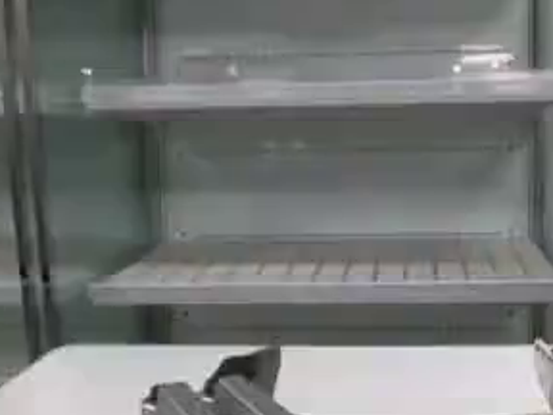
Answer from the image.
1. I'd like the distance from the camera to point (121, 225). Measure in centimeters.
144.4 cm.
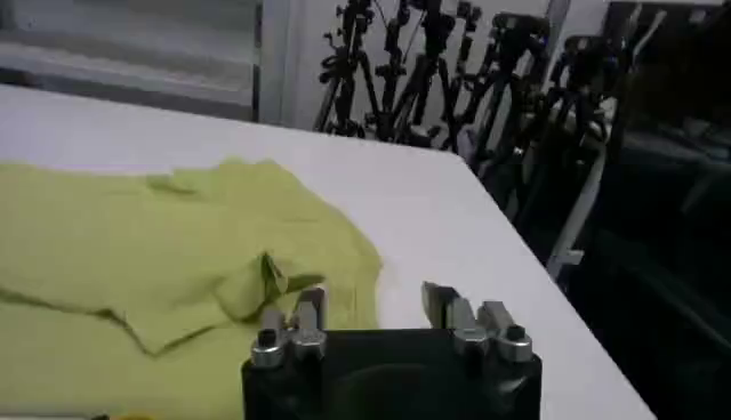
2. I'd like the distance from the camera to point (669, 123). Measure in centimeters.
66.9 cm.
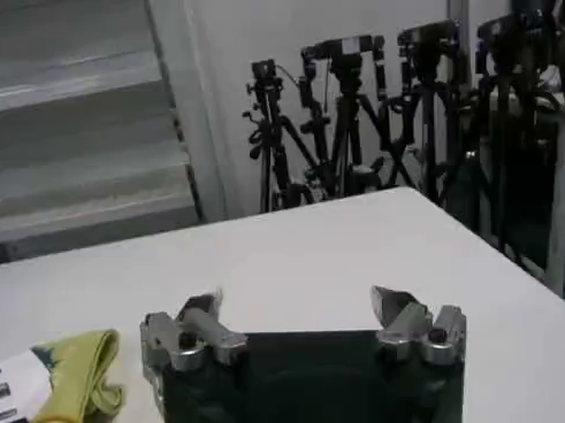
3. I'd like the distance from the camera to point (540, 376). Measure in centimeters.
27.6 cm.
